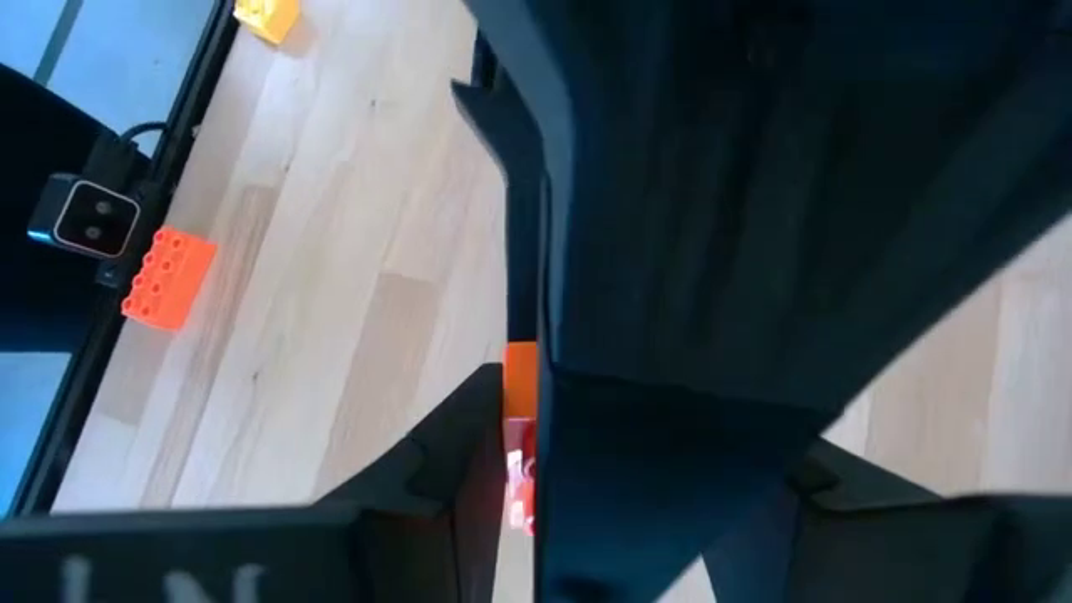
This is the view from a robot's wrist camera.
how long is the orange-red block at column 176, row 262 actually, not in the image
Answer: around 63 millimetres
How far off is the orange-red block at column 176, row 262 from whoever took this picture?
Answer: It's about 359 millimetres away.
